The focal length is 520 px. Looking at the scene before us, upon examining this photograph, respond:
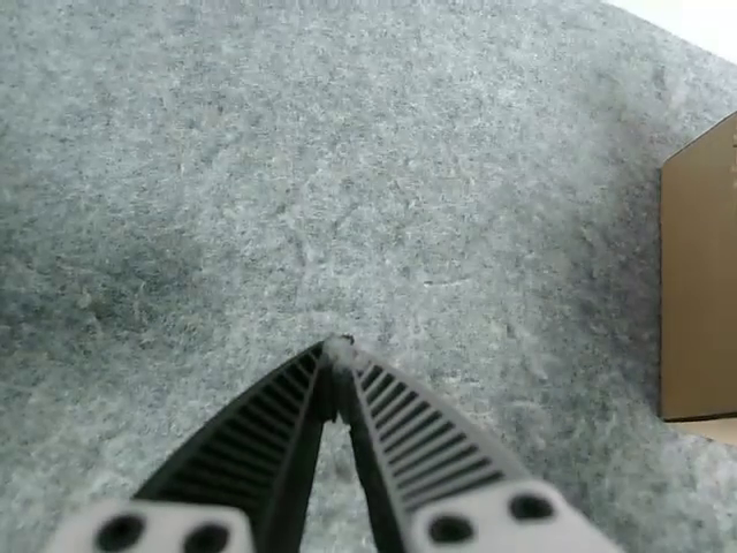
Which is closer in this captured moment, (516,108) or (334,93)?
(334,93)

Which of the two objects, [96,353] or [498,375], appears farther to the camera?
[498,375]

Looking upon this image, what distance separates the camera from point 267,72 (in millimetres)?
245

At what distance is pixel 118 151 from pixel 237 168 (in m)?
0.047

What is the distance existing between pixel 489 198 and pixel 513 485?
0.193m

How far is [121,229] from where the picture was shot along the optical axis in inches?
7.82

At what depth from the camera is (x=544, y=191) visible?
0.266m

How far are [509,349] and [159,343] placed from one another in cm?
14.3

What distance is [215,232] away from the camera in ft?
0.685

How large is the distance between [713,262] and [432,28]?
0.185 metres

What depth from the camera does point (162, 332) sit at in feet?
0.621

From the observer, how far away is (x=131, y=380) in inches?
7.12

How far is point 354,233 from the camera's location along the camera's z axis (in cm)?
22.6

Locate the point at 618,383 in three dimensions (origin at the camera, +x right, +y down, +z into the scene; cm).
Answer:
(11.4, 4.9, 23.7)

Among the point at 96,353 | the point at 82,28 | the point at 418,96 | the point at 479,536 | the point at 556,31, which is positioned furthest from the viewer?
the point at 556,31

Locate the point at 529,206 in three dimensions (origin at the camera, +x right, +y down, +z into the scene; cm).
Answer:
(8.1, -3.4, 26.0)

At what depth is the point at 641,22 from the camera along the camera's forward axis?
345mm

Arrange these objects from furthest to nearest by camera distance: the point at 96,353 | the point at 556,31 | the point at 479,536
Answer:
the point at 556,31, the point at 96,353, the point at 479,536

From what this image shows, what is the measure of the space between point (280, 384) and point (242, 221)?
11.5cm

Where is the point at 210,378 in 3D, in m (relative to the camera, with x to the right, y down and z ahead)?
(-0.057, 0.037, 0.188)

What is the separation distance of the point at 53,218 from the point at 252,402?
136 millimetres

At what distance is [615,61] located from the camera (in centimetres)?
32.2

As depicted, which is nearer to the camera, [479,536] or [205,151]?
[479,536]
